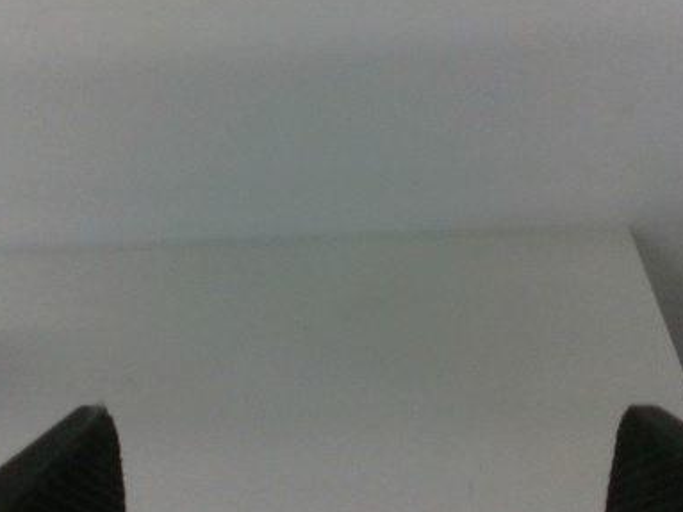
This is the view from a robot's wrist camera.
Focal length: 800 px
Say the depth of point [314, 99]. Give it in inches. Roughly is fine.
about 23 inches
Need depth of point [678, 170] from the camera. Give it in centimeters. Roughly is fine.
about 63 centimeters
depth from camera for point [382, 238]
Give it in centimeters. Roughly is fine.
about 68 centimeters
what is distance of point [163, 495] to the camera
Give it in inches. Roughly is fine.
about 20 inches
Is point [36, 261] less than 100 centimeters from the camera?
yes
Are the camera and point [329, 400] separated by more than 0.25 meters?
yes
